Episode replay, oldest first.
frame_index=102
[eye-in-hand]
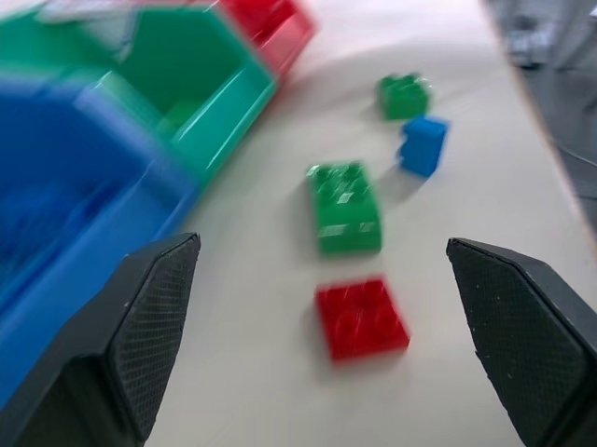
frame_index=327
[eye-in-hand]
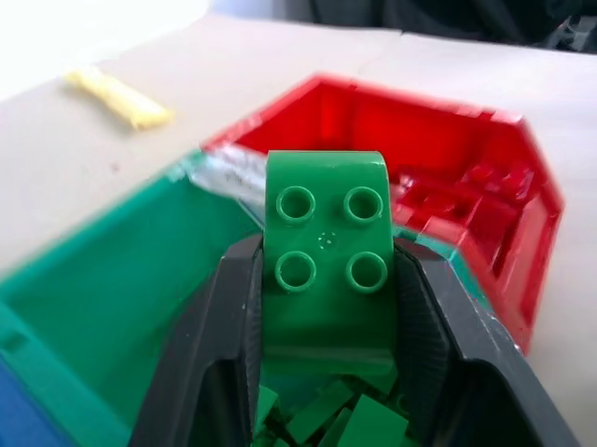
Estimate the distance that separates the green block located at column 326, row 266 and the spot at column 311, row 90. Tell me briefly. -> approx 21.3cm
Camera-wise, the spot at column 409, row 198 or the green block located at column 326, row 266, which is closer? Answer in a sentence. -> The green block located at column 326, row 266 is nearer.
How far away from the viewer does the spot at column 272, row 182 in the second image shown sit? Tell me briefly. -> 9.3cm, roughly.
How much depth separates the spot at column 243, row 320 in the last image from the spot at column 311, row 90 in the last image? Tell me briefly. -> About 20.7cm.
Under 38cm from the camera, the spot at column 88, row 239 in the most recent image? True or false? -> true
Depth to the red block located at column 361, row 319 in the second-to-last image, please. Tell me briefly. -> 15.1cm, roughly.
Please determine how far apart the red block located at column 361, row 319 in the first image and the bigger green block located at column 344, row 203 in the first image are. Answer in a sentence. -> That's roughly 6.4cm.
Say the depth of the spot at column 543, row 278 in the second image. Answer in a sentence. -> The camera is 20.8cm from the spot at column 543, row 278 in the second image.
